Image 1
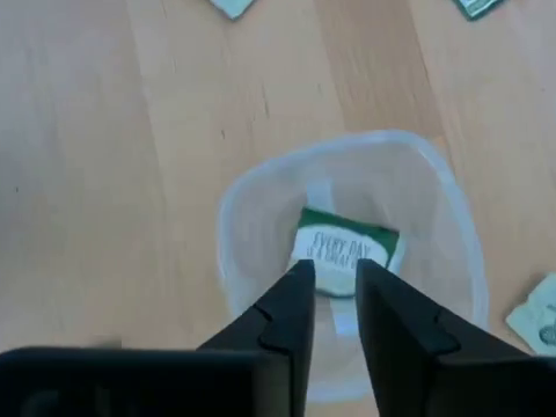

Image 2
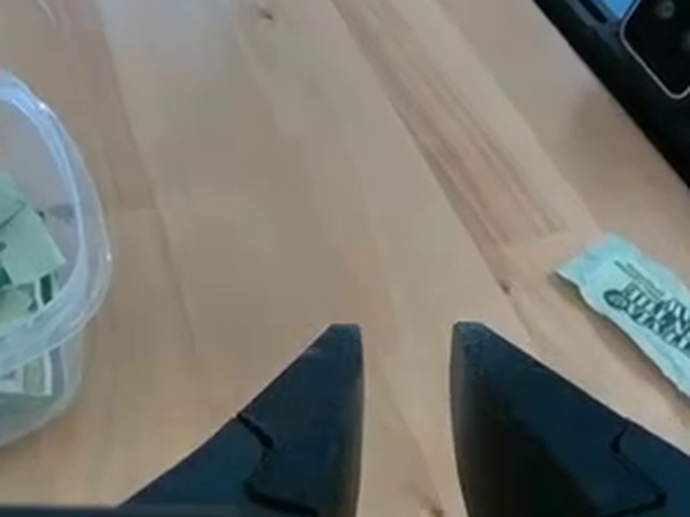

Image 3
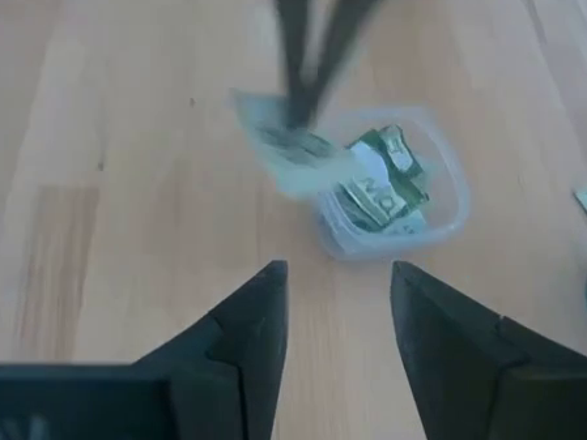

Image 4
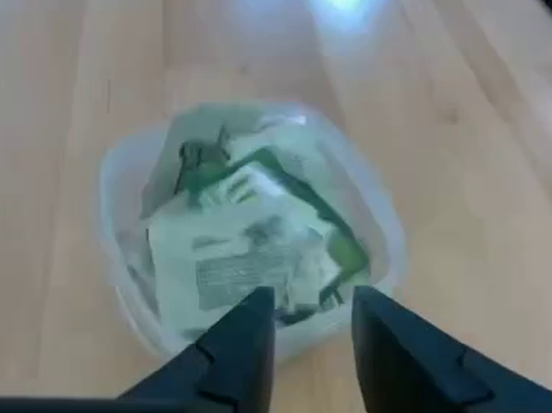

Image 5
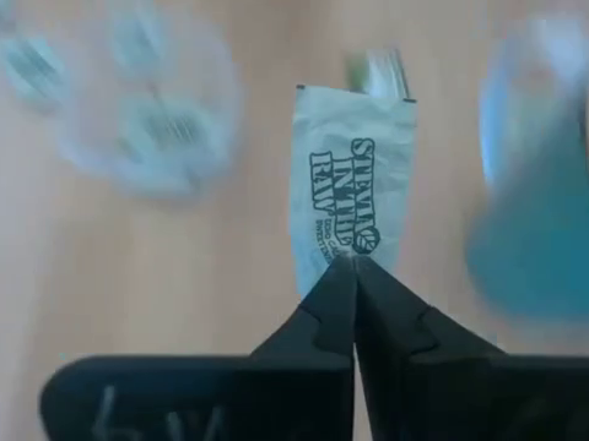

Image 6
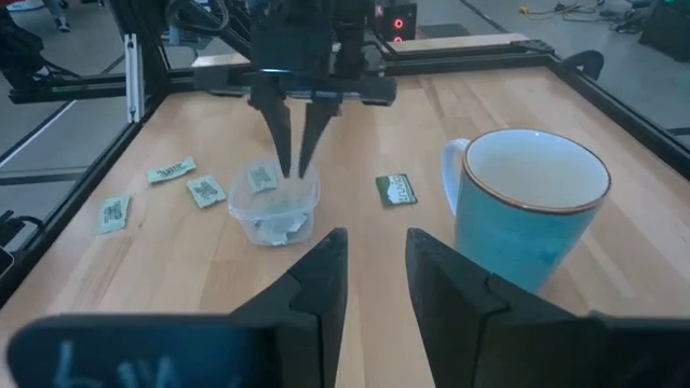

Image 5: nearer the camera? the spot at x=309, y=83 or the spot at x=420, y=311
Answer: the spot at x=420, y=311
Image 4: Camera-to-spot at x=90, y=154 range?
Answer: 21.7 centimetres
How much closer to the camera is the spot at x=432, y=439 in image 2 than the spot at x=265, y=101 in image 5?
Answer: 6.0 centimetres
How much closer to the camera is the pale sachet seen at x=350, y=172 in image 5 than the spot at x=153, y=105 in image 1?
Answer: 8.2 centimetres
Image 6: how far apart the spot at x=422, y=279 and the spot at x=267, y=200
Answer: 30.5 centimetres
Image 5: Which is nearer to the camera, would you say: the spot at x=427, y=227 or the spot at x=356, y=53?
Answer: the spot at x=427, y=227
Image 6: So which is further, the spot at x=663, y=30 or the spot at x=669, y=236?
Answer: the spot at x=663, y=30
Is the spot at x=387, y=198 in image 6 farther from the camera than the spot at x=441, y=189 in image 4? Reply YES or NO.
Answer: YES
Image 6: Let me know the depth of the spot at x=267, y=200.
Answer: 37.6 centimetres
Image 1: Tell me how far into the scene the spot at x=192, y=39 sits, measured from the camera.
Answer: 19.2 centimetres
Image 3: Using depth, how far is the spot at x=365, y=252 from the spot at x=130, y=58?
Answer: 20.8 centimetres
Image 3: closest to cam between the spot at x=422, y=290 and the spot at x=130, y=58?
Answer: the spot at x=422, y=290
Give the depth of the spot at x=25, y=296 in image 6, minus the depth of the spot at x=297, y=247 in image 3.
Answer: 6.4 centimetres
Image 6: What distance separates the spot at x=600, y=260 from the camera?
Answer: 31.8 centimetres
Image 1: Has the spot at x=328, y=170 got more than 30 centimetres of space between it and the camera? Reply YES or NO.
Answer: NO
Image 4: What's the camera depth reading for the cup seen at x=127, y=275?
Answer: 13.5 centimetres
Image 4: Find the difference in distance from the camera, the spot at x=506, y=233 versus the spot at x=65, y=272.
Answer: 4.2 centimetres
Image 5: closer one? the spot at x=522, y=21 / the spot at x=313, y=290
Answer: the spot at x=313, y=290
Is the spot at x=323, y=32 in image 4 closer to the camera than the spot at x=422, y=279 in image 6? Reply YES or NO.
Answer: NO
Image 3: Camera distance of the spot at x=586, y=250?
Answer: 31.5 centimetres
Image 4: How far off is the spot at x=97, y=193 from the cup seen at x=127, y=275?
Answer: 8.3 centimetres
